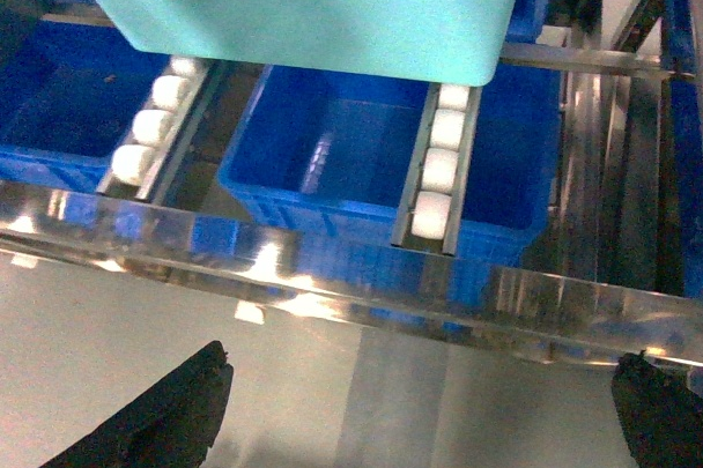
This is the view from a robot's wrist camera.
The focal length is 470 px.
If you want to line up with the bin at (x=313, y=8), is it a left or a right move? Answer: Left!
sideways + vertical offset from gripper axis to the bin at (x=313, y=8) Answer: Shift 0.055 m left and 0.057 m up.
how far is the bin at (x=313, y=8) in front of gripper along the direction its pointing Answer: Around 0.261 m to go.
